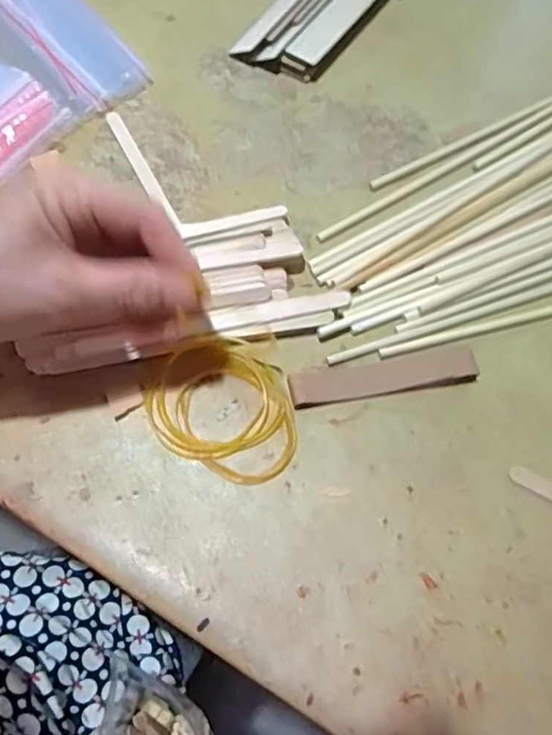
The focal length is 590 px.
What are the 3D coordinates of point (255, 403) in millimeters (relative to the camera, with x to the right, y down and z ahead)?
(-12, 20, 324)

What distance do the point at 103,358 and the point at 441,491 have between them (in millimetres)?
196

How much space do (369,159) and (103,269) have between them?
0.223m

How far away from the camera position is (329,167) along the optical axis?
400 mm

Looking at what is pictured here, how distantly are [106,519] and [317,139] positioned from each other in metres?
0.285

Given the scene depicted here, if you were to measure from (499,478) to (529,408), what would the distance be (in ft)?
0.147

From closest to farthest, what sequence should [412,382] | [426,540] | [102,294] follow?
[102,294], [426,540], [412,382]

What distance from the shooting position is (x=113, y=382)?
0.325 metres

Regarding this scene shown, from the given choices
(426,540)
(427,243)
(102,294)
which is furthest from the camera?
(427,243)

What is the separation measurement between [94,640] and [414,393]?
303 mm

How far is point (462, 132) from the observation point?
41.2 centimetres

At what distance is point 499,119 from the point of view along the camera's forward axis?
417mm

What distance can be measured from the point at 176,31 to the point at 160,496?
0.356m

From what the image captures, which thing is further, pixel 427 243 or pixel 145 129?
pixel 145 129

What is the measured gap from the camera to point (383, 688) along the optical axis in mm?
262

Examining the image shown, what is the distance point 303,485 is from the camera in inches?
12.02

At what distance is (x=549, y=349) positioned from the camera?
34.5 centimetres

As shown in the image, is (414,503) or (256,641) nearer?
(256,641)

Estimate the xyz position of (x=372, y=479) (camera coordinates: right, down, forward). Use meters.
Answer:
(0.050, 0.059, 0.309)

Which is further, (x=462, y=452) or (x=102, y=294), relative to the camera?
(x=462, y=452)

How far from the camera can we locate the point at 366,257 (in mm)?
363

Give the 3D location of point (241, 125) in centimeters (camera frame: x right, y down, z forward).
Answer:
(-2.5, -16.5, 41.4)

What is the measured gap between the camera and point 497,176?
0.396 m
